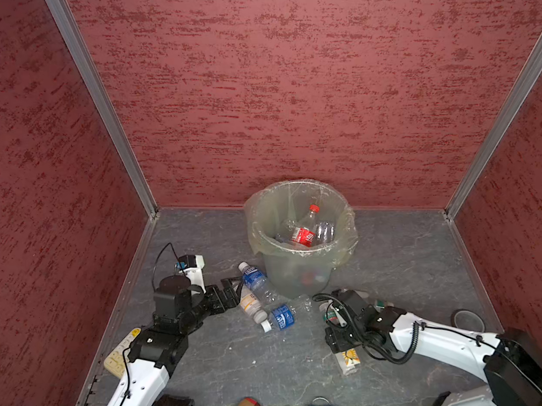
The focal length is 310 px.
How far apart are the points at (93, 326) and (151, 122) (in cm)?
64.3
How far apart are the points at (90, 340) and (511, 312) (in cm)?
124.8
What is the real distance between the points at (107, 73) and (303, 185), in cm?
63.2
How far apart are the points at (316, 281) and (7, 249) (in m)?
0.736
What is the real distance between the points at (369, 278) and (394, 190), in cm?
37.6
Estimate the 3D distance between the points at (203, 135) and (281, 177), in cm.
30.0
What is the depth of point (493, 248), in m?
1.029
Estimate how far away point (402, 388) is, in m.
0.827
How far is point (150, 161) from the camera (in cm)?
110.7
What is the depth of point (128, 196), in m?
1.112
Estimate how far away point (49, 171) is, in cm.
74.3
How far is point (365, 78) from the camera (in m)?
0.870
